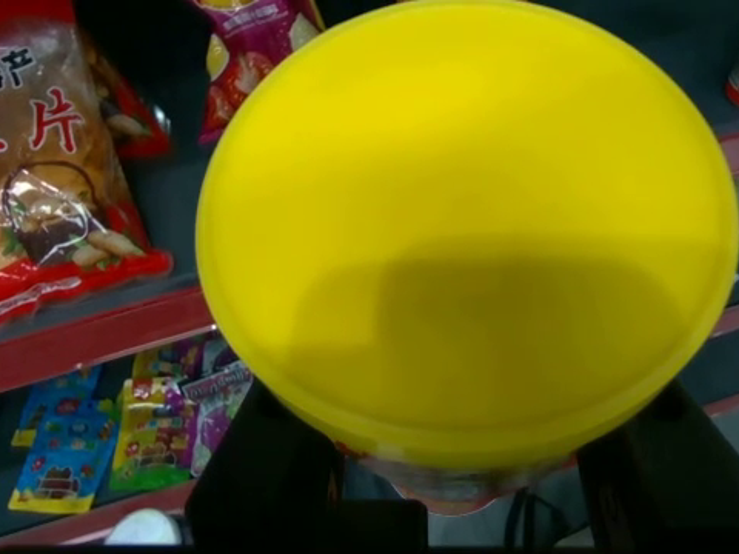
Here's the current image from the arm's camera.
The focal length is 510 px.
the surface at (59, 394) observed depth (mm): 815
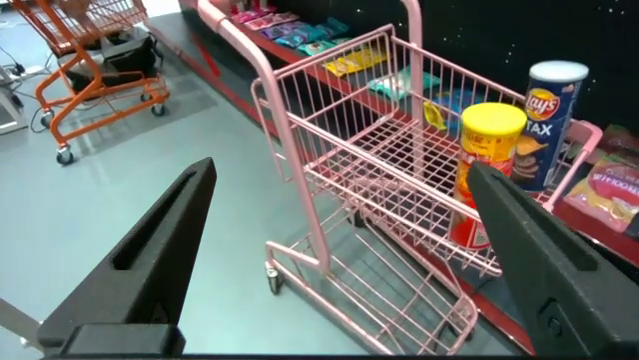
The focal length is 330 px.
the surface at (253, 295) observed depth (mm): 1105
